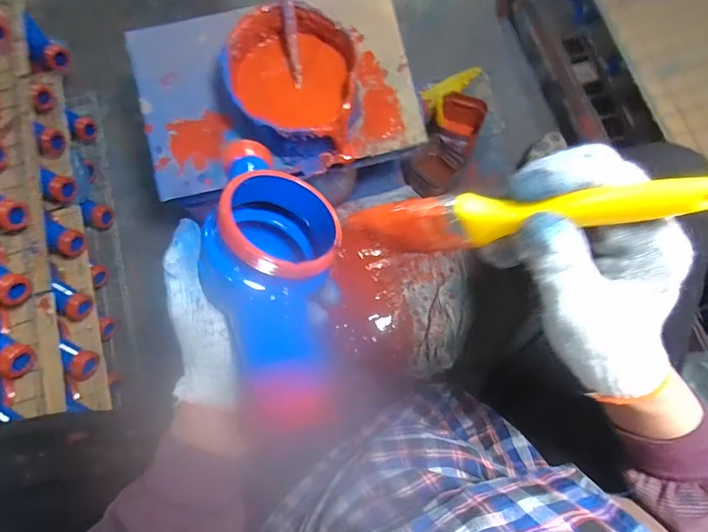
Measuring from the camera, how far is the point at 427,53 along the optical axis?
95.4 cm

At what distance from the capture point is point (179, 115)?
62.0 centimetres

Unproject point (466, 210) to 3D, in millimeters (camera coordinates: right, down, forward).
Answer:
(56, -27, 210)

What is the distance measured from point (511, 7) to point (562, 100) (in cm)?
23.2

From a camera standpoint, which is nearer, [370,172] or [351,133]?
[351,133]

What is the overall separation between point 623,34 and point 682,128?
19.5 cm

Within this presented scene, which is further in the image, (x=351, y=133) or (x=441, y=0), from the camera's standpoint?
(x=441, y=0)

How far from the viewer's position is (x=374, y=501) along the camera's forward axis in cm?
33.2

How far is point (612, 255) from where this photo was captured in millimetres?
198

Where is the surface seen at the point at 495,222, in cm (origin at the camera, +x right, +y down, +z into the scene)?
(7.1, -2.1, 21.2)

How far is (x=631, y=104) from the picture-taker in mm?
695

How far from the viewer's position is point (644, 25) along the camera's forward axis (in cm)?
69.6

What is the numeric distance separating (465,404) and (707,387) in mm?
317

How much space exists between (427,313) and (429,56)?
584mm

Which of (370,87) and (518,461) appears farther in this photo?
(370,87)

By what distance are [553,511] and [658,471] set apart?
3.80 inches

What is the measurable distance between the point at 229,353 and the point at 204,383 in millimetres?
26

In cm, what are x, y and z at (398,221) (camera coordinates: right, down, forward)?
(2.5, -2.4, 23.2)

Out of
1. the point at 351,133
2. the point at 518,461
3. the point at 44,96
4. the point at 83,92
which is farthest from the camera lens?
the point at 83,92

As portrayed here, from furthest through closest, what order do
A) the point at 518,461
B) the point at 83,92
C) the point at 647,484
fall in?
1. the point at 83,92
2. the point at 518,461
3. the point at 647,484

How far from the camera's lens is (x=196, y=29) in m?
0.617

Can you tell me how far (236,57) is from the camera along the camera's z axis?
0.544m

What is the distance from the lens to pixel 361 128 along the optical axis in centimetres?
60.4
